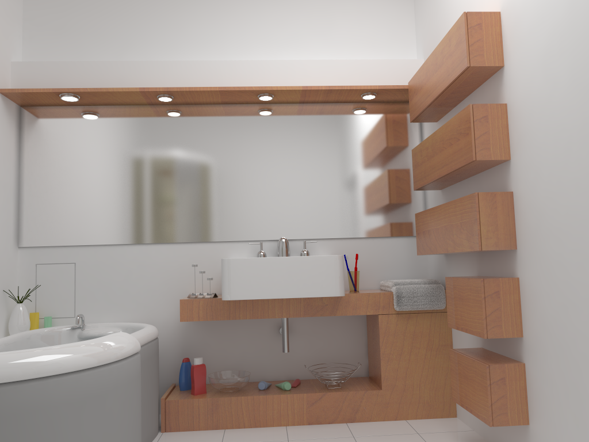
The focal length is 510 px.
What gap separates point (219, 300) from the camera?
2.83 metres

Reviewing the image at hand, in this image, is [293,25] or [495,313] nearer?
[495,313]

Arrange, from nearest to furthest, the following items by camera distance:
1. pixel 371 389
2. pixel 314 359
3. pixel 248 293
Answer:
pixel 248 293 → pixel 371 389 → pixel 314 359

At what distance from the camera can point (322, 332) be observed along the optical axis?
10.5 ft

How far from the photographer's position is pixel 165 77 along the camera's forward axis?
3154 mm

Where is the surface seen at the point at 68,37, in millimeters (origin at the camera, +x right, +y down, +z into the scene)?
(-1455, -1181, 3279)

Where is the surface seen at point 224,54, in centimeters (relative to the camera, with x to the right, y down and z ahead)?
(-46, -109, 333)

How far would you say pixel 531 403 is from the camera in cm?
205

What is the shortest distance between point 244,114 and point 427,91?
118cm

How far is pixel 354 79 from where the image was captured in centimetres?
323

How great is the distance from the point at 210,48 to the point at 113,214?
1.25m

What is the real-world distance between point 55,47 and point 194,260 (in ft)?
5.36

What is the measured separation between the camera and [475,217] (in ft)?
7.04

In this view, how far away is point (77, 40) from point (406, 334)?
9.00 ft

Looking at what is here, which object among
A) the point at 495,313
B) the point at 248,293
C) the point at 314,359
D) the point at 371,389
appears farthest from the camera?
the point at 314,359

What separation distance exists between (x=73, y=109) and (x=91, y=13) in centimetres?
65

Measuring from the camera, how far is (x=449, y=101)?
266 cm

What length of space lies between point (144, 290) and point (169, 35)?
1649mm

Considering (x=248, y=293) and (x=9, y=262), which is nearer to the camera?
(x=248, y=293)

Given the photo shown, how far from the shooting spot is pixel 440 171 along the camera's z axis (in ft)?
8.36

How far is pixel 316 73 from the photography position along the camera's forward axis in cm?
322

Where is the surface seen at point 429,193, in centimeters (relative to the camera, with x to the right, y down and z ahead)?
(85, -18, 323)

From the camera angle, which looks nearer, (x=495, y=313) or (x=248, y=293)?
(x=495, y=313)
